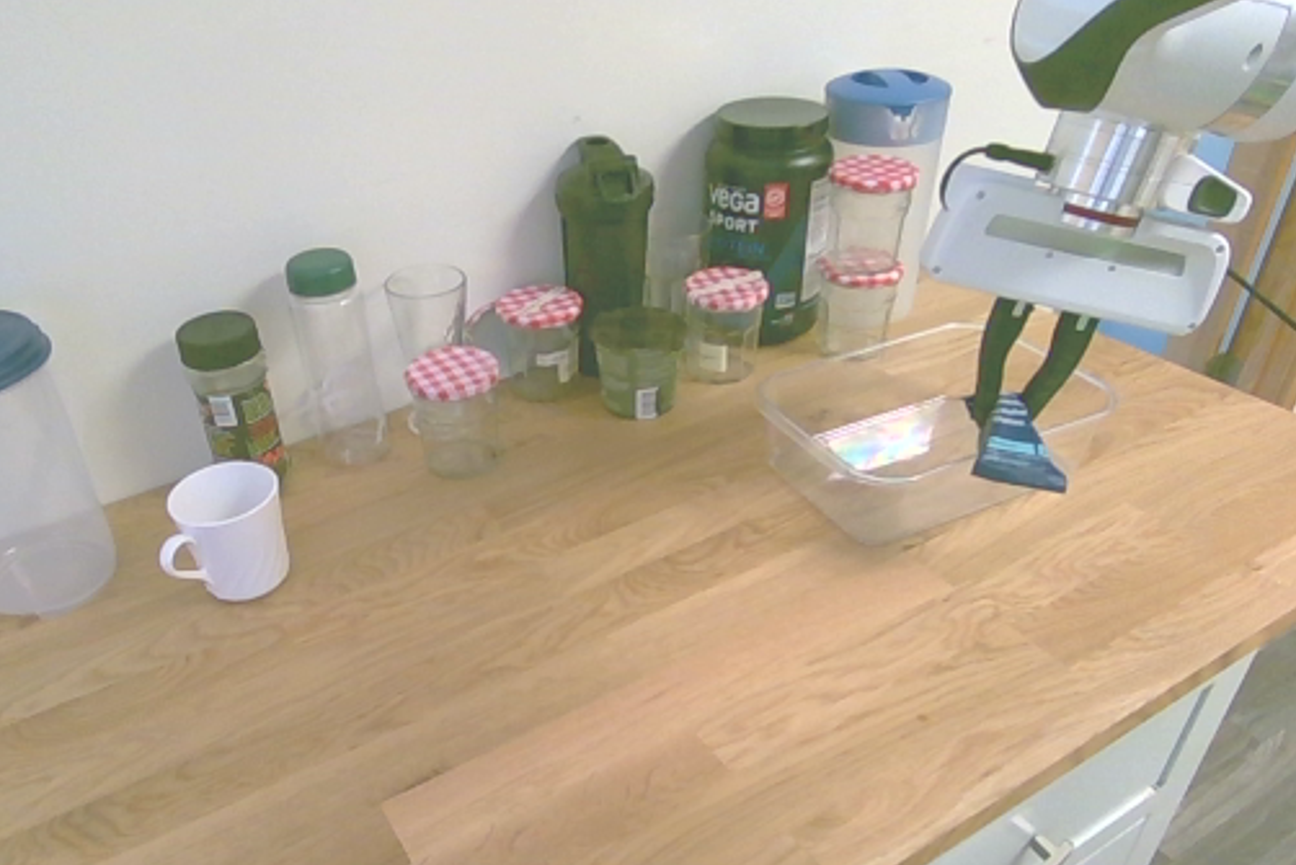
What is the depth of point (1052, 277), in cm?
70.7
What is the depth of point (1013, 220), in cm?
69.6
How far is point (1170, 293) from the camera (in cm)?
70.2
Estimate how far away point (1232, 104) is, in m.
0.554
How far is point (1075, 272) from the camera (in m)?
0.704
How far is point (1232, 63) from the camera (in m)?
0.536
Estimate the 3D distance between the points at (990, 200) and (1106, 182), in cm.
6.9
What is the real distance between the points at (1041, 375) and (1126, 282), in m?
0.083
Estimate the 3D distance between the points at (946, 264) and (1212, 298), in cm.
17.9
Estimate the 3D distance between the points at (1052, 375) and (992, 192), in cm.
14.7
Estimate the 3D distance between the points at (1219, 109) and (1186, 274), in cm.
16.5
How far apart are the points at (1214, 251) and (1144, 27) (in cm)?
24.2
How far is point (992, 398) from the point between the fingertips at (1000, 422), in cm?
2.8
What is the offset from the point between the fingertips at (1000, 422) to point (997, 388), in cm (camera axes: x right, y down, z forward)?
-1.2, -2.3, -2.2
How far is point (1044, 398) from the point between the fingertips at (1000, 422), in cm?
3.5
